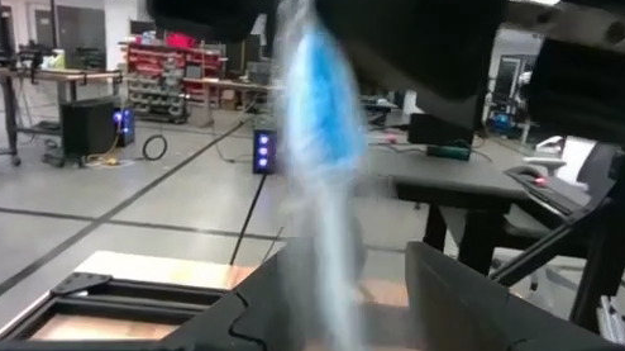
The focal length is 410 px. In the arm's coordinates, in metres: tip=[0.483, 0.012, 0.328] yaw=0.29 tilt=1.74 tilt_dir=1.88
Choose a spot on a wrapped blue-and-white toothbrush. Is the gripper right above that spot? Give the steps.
Wrapped blue-and-white toothbrush: pixel (320, 143)
Going straight down, the gripper lands at: (359, 256)
Offset right in the image ≈ -0.013 m
Offset up in the image ≈ -0.037 m, ignoring height (the point only appears above the landing spot because of the viewpoint)
Image right, in the arm's axes = (cos(yaw), sin(yaw)) = (cos(0.29), sin(0.29)) = (0.958, 0.286)
Image up, in the arm's axes = (-sin(yaw), cos(yaw)) = (-0.286, 0.958)
Move = offset right × image right + offset up × image up = -0.013 × (0.958, 0.286) + (-0.037) × (-0.286, 0.958) = (-0.002, -0.039) m
New position = tip + move = (0.483, 0.012) + (-0.002, -0.039) = (0.481, -0.027) m
Length of the move = √((-0.002)² + (-0.039)²) = 0.039 m
Lined up (within 0.02 m)? 0.039 ≥ 0.02, so no
